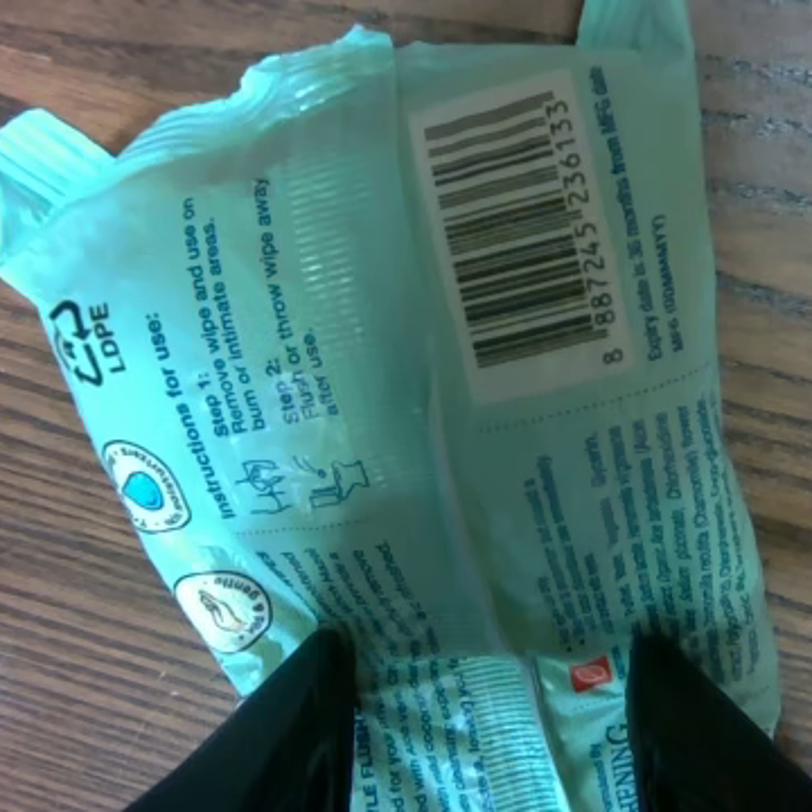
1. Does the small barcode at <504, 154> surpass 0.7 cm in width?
yep
